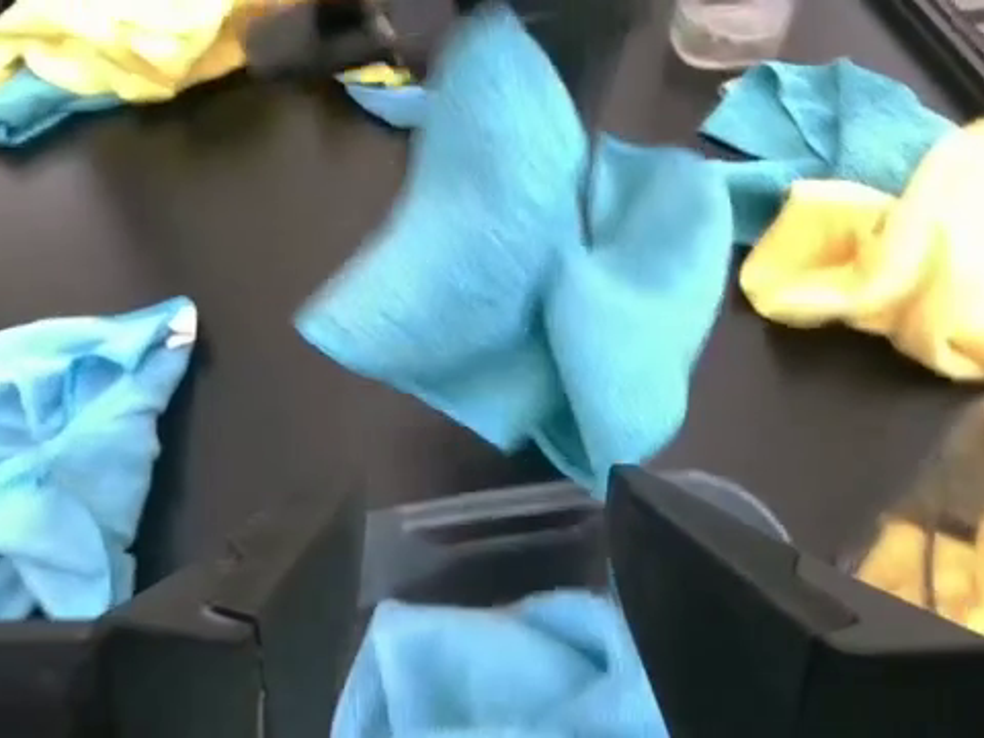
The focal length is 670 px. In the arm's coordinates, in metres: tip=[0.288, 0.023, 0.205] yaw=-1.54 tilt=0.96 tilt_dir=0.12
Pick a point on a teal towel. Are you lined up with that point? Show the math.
Teal towel: pixel (829, 121)
Where the gripper would land if lowered vertically: (514, 661)
Gap right in the picture ≈ 0.228 m
Gap up in the picture ≈ 0.333 m
Picture right, in the arm's axes = (cos(yaw), sin(yaw)) = (cos(-1.54), sin(-1.54)) = (0.031, -1.000)
Picture up, in the arm's axes = (-sin(yaw), cos(yaw)) = (1.000, 0.031)
Move = gap right × picture right + gap up × picture up = 0.228 × (0.031, -1.000) + 0.333 × (1.000, 0.031) = (0.340, -0.218) m
Target = tip + move = (0.288, 0.023) + (0.340, -0.218) = (0.628, -0.195) m
Distance to move = √(0.340² + (-0.218)²) = 0.404 m
Lined up (within 0.02 m)? 0.404 ≥ 0.02, so no
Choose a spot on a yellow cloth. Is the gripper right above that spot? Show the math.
Yellow cloth: pixel (944, 265)
Where the gripper would land if lowered vertically: (514, 661)
Gap right in the picture ≈ 0.215 m
Gap up in the picture ≈ 0.172 m
Picture right, in the arm's axes = (cos(yaw), sin(yaw)) = (cos(-1.54), sin(-1.54)) = (0.031, -1.000)
Picture up, in the arm's axes = (-sin(yaw), cos(yaw)) = (1.000, 0.031)
Move = gap right × picture right + gap up × picture up = 0.215 × (0.031, -1.000) + 0.172 × (1.000, 0.031) = (0.179, -0.210) m
Target = tip + move = (0.288, 0.023) + (0.179, -0.210) = (0.467, -0.187) m
Distance to move = √(0.179² + (-0.210)²) = 0.276 m
Lined up (within 0.02 m)? 0.276 ≥ 0.02, so no
